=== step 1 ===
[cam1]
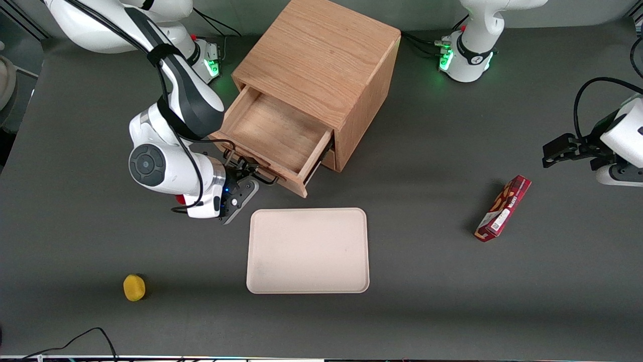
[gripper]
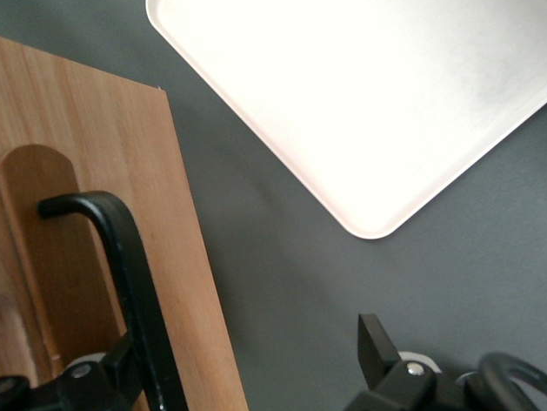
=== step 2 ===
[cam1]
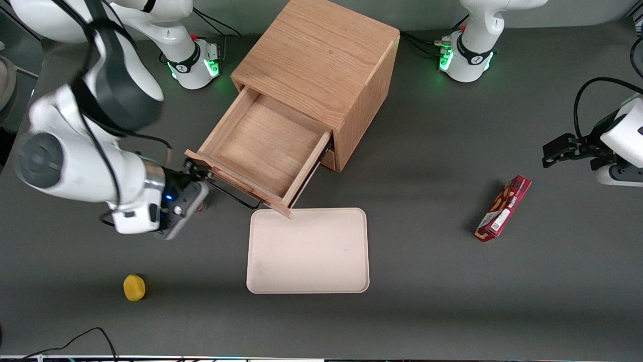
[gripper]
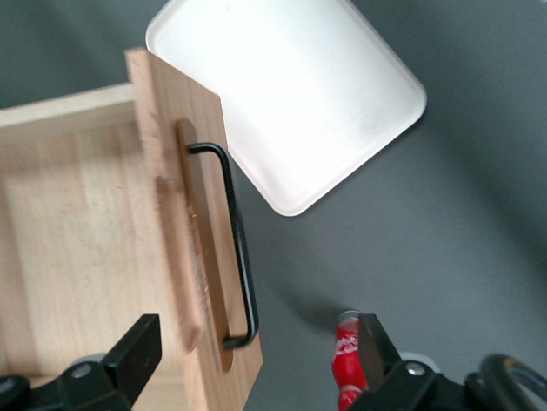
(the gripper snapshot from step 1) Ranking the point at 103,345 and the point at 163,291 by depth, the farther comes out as the point at 163,291.
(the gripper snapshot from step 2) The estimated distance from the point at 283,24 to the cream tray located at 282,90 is 9.4 cm.
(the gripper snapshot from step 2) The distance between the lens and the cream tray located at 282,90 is 49.8 cm.
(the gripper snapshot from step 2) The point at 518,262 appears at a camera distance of 45.2 cm.
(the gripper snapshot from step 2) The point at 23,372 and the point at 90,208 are 21.9 cm apart.
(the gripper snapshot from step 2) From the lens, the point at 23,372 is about 39.0 cm away.
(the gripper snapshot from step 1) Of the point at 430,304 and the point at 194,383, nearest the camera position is the point at 194,383.
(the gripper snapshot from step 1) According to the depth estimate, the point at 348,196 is 35.6 cm from the camera.
